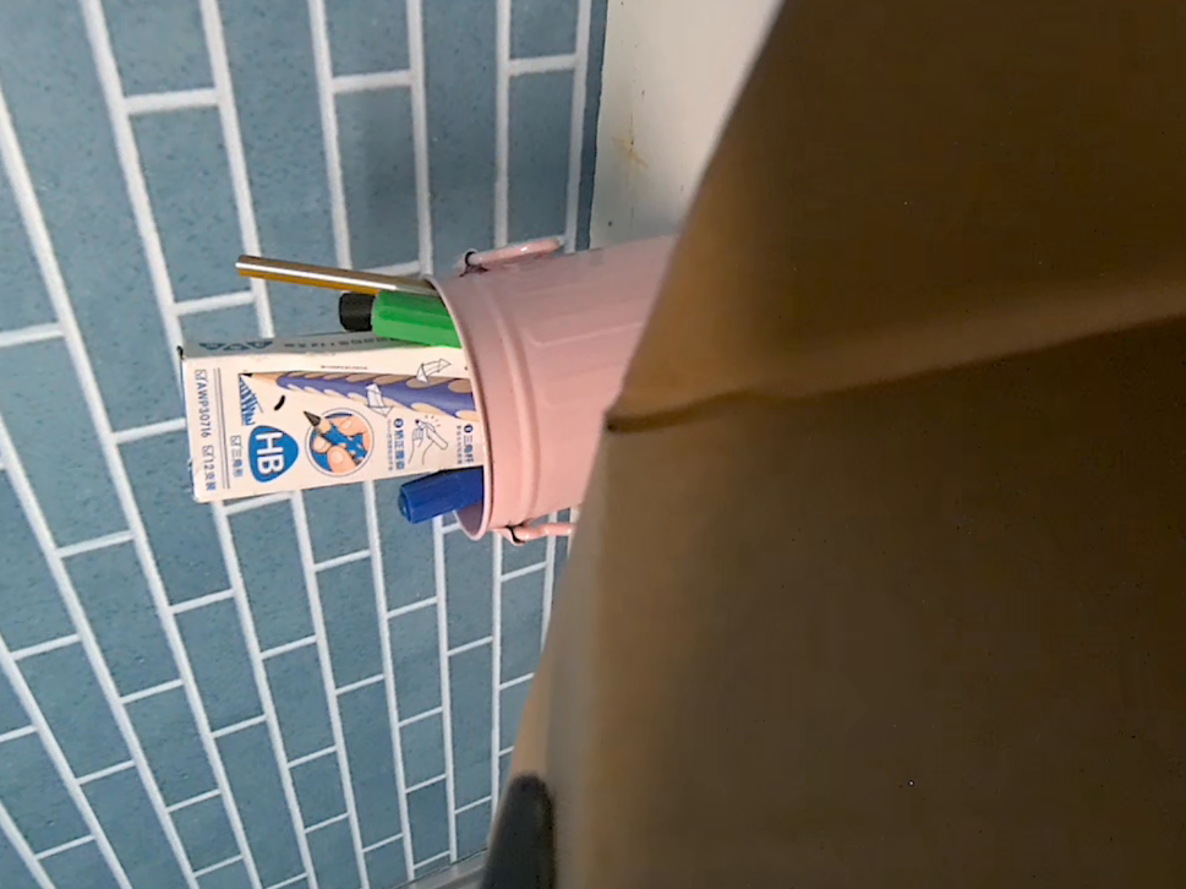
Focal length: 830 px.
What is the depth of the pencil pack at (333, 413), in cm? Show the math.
True size: about 5.1 cm
Edge pixels: (326, 334), (340, 483)
Apparent size = sqrt((340 - 326)^2 + (483 - 334)^2) = 150 px
Distance from the camera = focal length * true size / apparent size = 830 * 5.1 / 150 = 28.2 cm
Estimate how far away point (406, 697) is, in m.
0.634
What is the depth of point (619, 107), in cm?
39.4
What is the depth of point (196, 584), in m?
0.493
